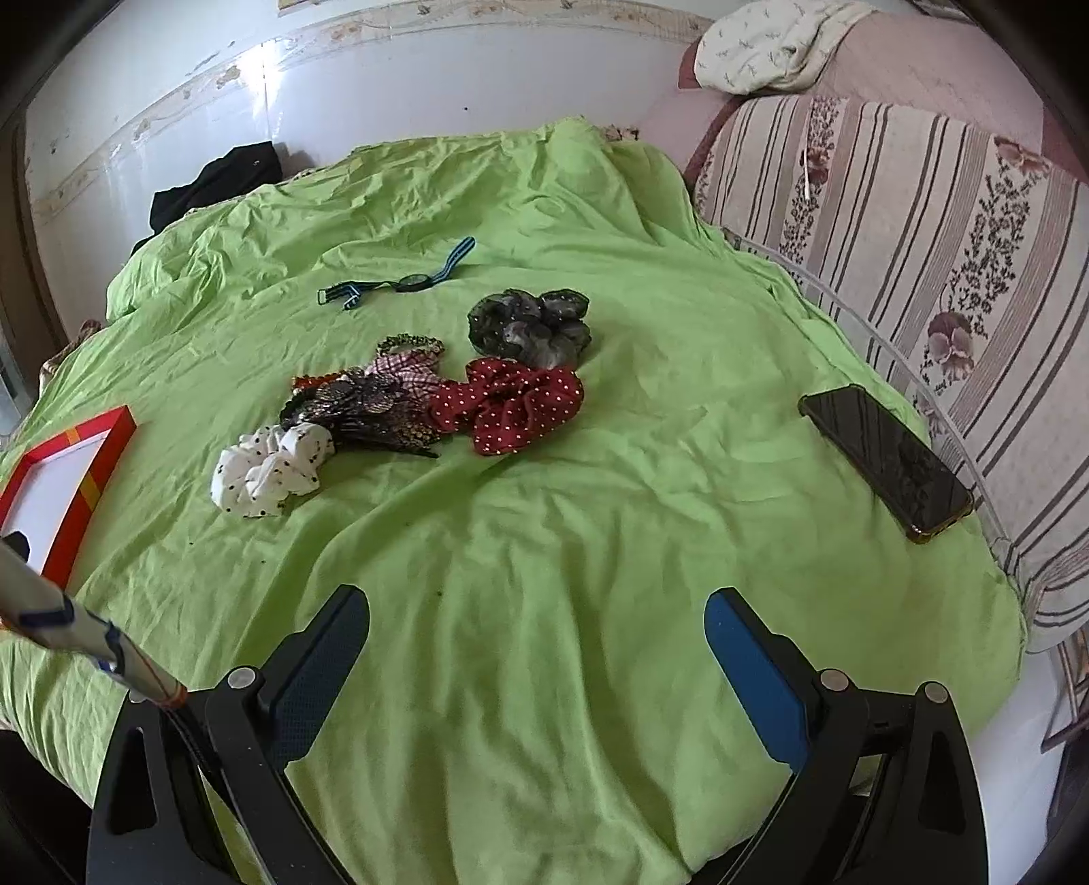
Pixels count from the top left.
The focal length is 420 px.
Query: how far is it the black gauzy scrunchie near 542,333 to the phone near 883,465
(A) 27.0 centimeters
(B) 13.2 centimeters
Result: (A)
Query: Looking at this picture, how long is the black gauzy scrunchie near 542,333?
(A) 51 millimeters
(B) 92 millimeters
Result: (B)
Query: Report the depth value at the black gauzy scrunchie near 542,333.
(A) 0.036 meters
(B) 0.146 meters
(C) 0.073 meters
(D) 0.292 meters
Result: (D)
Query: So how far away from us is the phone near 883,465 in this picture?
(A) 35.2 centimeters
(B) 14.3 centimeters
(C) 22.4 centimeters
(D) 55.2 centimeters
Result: (C)
